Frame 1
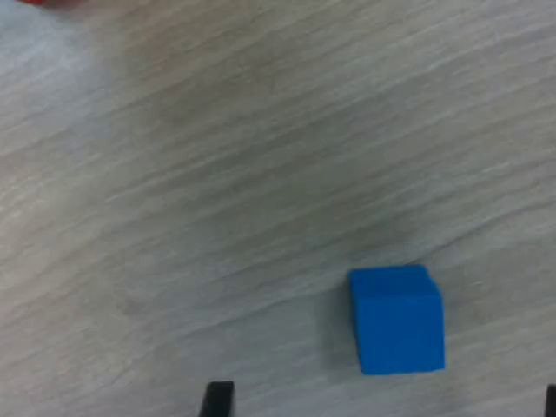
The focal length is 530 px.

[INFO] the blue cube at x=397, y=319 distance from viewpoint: 6.2 inches
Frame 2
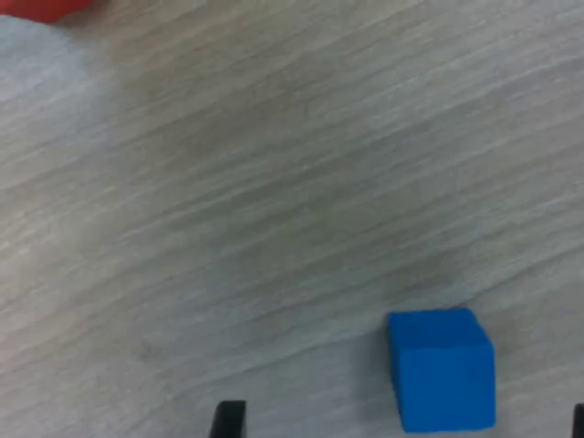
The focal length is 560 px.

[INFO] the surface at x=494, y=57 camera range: 6.2 inches
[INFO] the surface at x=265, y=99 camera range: 6.4 inches
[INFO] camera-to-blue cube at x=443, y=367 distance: 5.9 inches
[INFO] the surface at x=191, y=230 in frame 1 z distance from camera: 7.2 inches
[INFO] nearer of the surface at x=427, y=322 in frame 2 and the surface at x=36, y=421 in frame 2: the surface at x=427, y=322 in frame 2
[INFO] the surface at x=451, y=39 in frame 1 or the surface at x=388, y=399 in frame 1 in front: the surface at x=451, y=39 in frame 1
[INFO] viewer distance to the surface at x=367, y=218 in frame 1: 7.0 inches
